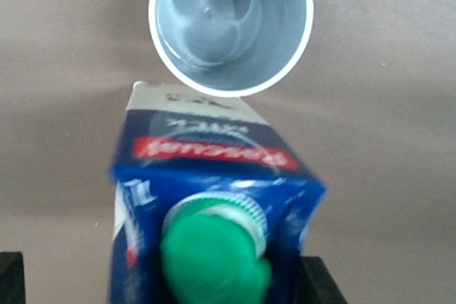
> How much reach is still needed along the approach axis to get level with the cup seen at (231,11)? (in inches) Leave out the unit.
6.5
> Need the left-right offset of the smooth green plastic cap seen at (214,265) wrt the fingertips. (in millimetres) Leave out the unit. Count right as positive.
18
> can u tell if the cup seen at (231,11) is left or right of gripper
right
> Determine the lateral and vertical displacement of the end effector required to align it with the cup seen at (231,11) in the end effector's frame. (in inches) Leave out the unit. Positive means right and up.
(1.5, 4.4)
